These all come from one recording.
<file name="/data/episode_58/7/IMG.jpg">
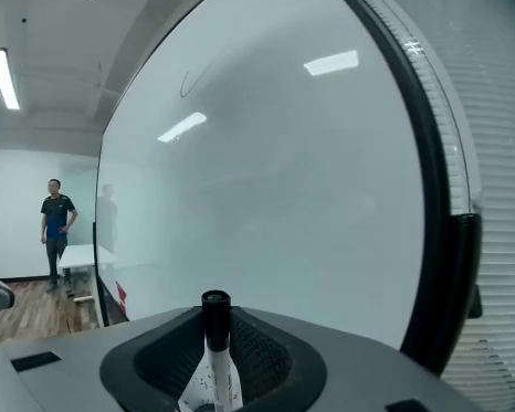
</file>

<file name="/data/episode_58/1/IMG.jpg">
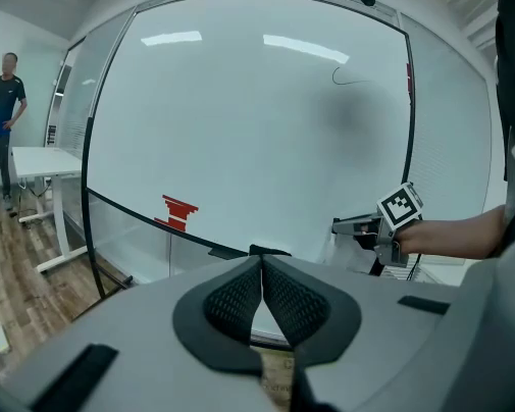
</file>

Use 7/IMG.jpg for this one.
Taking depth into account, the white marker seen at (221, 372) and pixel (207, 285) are 10.7 cm apart.
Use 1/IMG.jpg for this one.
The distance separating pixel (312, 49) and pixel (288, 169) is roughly 36.1 cm.
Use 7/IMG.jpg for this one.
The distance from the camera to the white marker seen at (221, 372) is 8.5 cm.
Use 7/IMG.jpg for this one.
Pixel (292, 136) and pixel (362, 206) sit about 8.0 cm from each other.
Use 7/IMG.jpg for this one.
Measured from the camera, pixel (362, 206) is 11.2 cm away.
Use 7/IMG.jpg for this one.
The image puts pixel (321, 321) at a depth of 11.5 cm.
